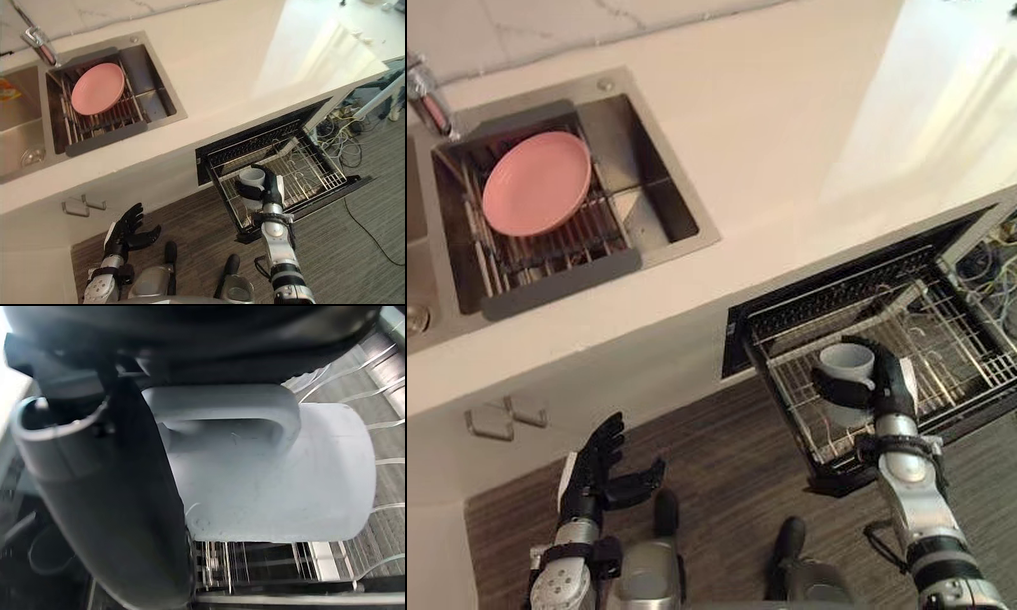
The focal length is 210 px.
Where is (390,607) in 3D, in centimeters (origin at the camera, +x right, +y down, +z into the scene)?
(11.7, 9.3, 12.8)

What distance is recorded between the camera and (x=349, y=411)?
0.099m

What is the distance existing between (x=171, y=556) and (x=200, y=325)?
62 mm

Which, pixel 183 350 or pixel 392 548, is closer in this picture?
pixel 183 350

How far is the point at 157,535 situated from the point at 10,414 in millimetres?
259

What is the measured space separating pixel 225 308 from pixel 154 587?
7.5 centimetres

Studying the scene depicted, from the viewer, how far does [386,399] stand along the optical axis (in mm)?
633

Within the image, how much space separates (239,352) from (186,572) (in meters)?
0.070

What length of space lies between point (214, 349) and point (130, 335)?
18mm

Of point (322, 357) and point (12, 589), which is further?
point (12, 589)

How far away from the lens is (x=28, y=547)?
19.9 centimetres

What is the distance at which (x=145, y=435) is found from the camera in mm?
54

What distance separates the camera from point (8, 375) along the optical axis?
0.236 meters

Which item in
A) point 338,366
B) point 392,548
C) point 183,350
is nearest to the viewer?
point 183,350

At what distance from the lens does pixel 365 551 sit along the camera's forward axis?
560 millimetres

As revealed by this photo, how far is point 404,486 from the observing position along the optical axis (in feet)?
1.785

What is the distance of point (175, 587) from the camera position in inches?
2.71

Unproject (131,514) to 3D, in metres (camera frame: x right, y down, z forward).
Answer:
(-0.018, 0.015, 0.054)

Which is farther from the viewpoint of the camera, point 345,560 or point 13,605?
point 345,560

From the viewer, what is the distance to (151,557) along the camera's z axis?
0.199ft

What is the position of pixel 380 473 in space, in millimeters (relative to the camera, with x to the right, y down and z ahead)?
(496, 45, 593)

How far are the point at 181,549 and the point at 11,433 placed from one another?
247 mm

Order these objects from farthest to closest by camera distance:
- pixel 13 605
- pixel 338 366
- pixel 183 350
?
pixel 338 366 > pixel 13 605 > pixel 183 350
